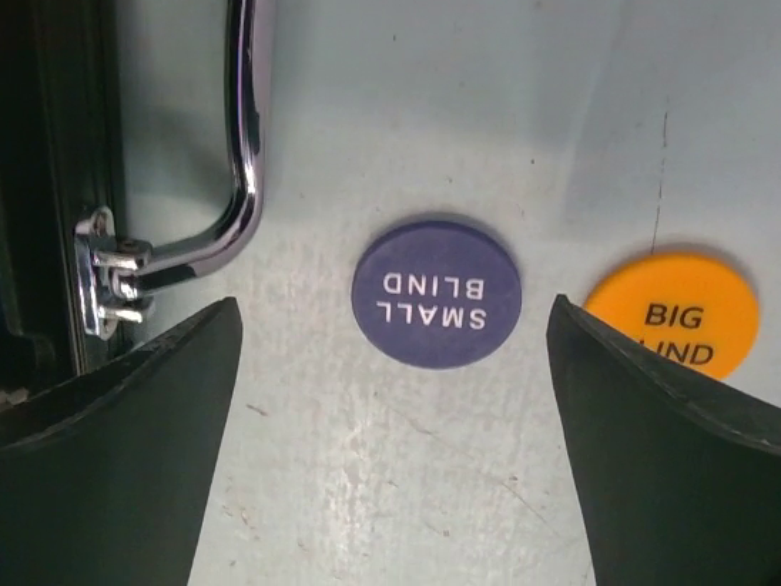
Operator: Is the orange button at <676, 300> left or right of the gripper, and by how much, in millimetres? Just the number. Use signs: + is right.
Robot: 77
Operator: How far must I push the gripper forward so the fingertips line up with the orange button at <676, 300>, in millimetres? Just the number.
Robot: 12
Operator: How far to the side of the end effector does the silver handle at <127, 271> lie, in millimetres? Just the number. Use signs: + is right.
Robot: -61
